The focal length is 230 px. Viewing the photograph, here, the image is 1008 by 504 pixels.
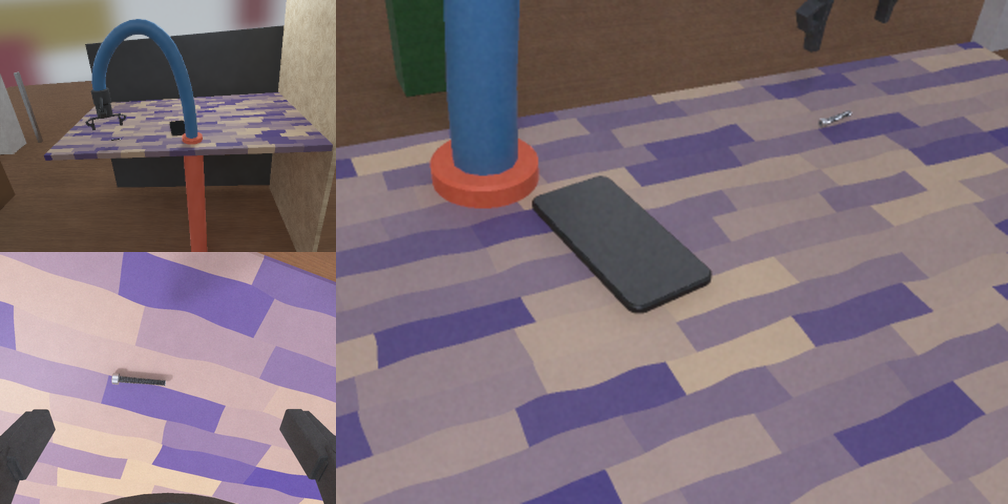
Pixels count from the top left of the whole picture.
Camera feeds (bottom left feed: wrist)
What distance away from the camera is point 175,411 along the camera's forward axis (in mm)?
208

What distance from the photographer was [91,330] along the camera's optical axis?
171 millimetres

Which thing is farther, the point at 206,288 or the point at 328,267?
the point at 328,267

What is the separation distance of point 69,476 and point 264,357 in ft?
0.772

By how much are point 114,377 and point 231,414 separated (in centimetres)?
11.0

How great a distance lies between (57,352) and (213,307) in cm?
12.4

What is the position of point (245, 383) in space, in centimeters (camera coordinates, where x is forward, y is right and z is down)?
(19.3, 6.6, 0.4)

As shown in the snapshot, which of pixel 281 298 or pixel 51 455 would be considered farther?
pixel 51 455

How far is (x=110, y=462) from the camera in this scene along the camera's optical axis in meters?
0.240

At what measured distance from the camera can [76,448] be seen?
9.05 inches

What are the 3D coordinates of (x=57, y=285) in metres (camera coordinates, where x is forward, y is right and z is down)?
(0.156, -0.075, -0.063)

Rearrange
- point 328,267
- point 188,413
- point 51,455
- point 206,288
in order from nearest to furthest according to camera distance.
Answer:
point 206,288 → point 188,413 → point 51,455 → point 328,267

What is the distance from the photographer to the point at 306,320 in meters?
0.167

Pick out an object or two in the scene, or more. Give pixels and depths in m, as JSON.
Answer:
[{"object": "bolt", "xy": [135, 380], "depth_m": 0.185}]

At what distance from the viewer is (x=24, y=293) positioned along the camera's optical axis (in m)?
0.158

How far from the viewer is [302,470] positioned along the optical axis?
24.7 centimetres

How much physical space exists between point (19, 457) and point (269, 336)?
6.72 inches

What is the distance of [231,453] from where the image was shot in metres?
0.234
